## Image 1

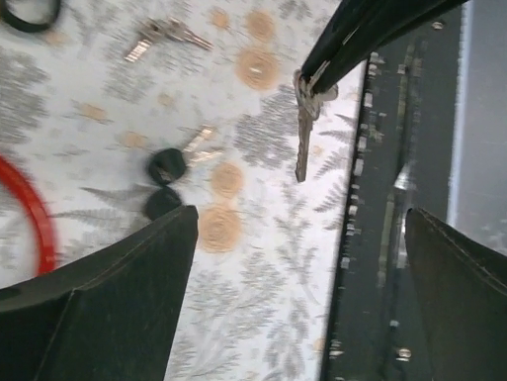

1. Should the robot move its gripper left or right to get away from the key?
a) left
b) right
b
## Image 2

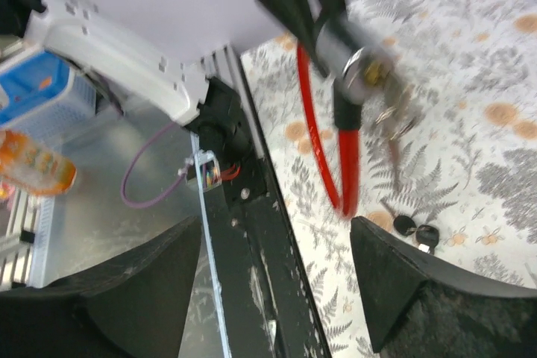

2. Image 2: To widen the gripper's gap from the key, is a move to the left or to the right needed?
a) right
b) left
b
